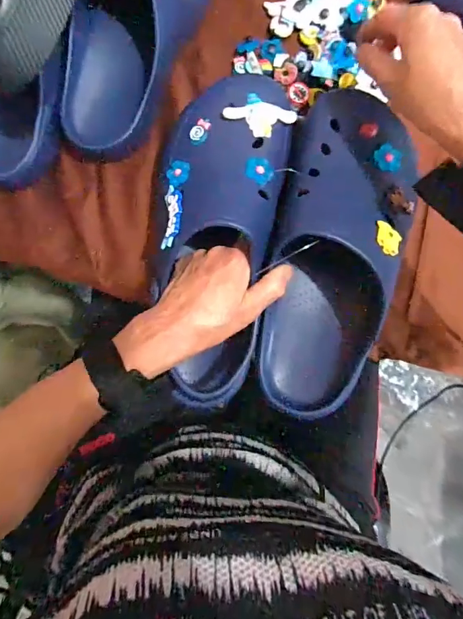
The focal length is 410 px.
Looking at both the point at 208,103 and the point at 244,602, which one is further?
the point at 208,103

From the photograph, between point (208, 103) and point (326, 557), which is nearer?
point (326, 557)

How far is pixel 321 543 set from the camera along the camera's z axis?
0.879 ft

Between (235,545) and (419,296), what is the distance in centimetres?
29.5

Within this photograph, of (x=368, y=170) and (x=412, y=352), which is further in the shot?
(x=412, y=352)

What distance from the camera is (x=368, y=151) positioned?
1.170ft

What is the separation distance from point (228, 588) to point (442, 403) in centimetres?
79.0

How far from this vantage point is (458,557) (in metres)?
1.080

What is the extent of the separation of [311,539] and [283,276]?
0.185 metres

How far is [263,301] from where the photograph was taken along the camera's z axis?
34.6cm

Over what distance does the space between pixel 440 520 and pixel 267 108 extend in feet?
3.586

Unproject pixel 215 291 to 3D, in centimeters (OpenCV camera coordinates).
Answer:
(-1.3, -1.8, 33.6)

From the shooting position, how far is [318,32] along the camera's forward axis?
413mm

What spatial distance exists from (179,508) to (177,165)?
27.9cm

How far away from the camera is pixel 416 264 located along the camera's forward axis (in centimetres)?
42.7

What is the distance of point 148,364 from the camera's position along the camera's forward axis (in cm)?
31.7

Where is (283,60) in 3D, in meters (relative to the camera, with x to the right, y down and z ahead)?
(0.055, -0.270, 0.413)

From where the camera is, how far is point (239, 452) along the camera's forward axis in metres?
0.439

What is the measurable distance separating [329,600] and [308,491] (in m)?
0.216

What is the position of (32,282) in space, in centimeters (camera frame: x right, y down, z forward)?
(-44.8, -7.2, 91.3)

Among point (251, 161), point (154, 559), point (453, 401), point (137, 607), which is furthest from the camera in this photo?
point (453, 401)

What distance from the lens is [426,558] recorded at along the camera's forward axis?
1.070 meters

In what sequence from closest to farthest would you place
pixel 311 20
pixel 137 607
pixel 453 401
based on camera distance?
pixel 137 607 → pixel 311 20 → pixel 453 401
